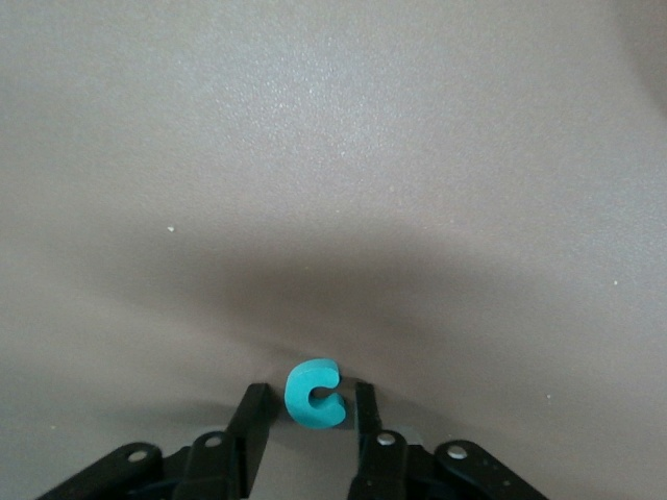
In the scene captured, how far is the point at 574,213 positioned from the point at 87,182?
17.4 centimetres

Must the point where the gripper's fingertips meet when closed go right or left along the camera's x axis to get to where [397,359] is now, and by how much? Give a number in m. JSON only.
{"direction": "right", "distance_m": 0.033}

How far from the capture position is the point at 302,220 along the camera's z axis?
0.144 metres

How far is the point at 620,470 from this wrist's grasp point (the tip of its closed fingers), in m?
0.129

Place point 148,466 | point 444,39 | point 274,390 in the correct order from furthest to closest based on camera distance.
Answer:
point 274,390, point 444,39, point 148,466

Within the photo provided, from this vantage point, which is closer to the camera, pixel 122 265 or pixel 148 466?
pixel 148 466

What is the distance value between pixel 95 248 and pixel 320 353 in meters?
0.090

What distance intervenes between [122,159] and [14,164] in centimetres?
3.7

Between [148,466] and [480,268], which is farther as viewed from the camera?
[480,268]

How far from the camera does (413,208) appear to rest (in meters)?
0.144

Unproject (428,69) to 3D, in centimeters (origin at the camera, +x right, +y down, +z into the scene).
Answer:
(3.1, -6.3, 13.6)

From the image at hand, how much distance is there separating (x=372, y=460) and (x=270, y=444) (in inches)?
2.67

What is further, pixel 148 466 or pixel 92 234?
pixel 92 234

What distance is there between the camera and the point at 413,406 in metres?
0.157

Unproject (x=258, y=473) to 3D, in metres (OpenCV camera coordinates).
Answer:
(-0.031, 0.088, 0.161)

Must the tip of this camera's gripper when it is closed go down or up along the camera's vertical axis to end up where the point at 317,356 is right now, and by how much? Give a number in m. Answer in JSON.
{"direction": "up", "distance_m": 0.024}

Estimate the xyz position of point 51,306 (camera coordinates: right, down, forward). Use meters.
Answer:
(-0.105, 0.019, 0.147)

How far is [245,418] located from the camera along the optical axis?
133 mm

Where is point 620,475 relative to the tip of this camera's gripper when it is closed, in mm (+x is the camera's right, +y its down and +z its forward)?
(127, 29, 1)

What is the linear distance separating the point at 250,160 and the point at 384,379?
0.095 metres

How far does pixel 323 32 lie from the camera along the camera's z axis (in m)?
0.133

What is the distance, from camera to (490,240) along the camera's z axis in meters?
0.146

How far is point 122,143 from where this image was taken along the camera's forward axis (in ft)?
0.452

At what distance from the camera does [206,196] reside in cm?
14.1

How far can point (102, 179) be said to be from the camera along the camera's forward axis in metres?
0.140

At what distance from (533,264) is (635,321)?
0.048 metres

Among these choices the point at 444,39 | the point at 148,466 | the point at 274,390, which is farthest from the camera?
the point at 274,390
